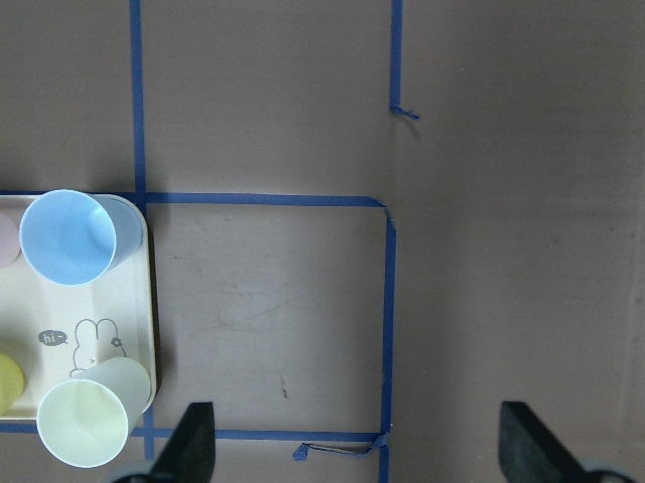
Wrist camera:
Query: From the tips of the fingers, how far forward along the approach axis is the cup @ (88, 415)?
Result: Ignoring sideways offset, the cup @ (88, 415) is ahead of the fingertips along the gripper's pointing direction by 9.5 inches.
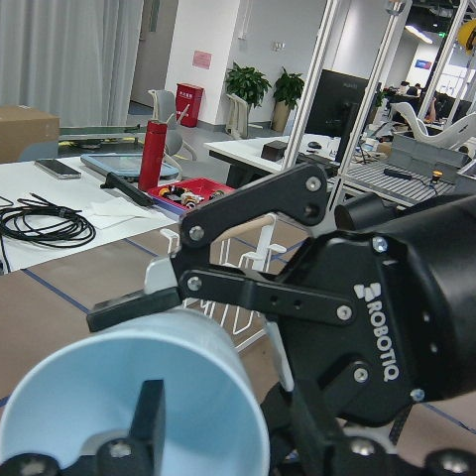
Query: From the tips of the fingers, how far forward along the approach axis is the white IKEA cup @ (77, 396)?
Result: Ignoring sideways offset, the white IKEA cup @ (77, 396) is ahead of the fingertips along the gripper's pointing direction by 1.4 inches.
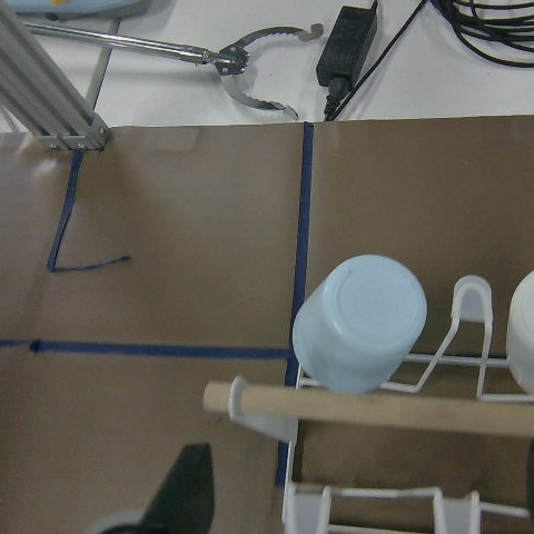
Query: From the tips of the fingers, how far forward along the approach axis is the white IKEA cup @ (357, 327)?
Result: Ignoring sideways offset, the white IKEA cup @ (357, 327) is ahead of the fingertips along the gripper's pointing direction by 4.3 inches.
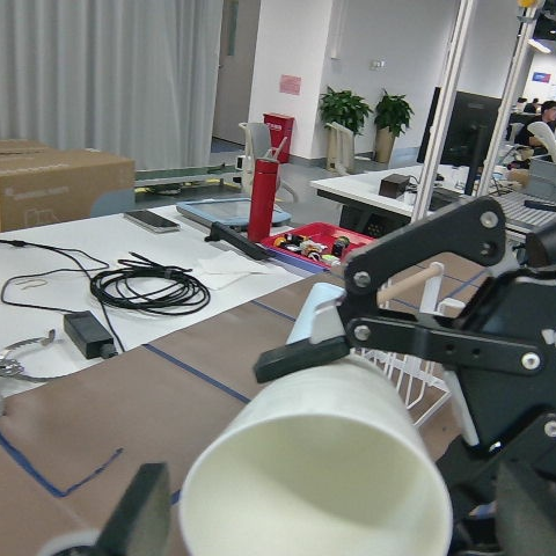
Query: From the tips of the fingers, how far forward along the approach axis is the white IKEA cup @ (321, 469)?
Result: Ignoring sideways offset, the white IKEA cup @ (321, 469) is ahead of the fingertips along the gripper's pointing direction by 1.4 inches.
